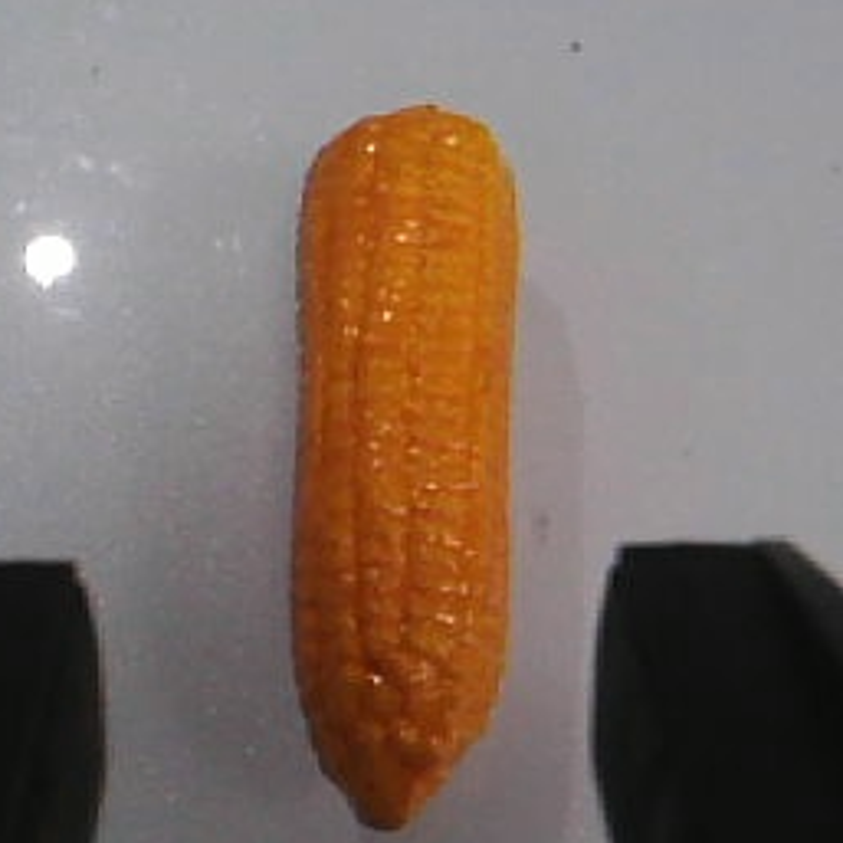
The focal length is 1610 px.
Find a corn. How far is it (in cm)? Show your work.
Pixel: (411, 457)
Opposite edges: (397, 828), (413, 110)
Span in the image = sqrt((413 - 397)^2 + (828 - 110)^2) = 718 px
Physical span ≈ 12.7 cm
Depth = focal length * physical span / span in the image = 1610 * 12.7 / 718 = 28.5 cm
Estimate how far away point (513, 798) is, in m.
0.291
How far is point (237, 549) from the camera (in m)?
0.319
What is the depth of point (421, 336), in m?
0.281
